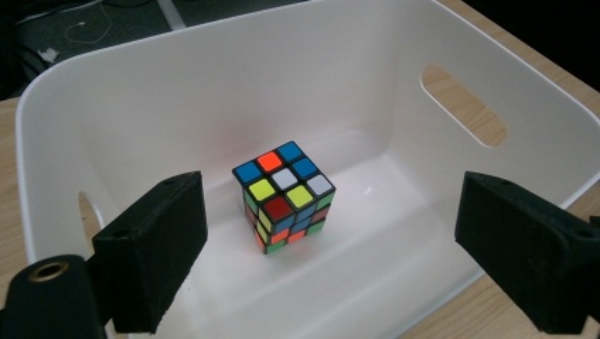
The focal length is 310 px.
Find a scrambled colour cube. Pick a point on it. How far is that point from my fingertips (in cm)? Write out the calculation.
Where the fingertips would meet: pixel (328, 187), depth ≈ 11.2 cm
Scrambled colour cube: pixel (287, 191), depth ≈ 21.9 cm
Forward = object depth - fingertip depth = 21.9 - 11.2 = 10.7 cm
Right of the fingertips ≈ -1.8 cm
Down from the fingertips ≈ 0.9 cm
Straight-line distance = sqrt(forward^2 + right^2 + down^2) = sqrt(10.7^2 + (-1.8)^2 + 0.9^2) = 10.9 cm
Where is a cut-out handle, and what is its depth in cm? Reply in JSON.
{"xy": [457, 100], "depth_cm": 38.1}
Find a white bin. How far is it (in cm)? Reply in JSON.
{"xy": [180, 102], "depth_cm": 20.3}
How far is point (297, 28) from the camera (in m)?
0.211
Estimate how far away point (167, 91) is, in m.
0.192
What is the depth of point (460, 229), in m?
0.092
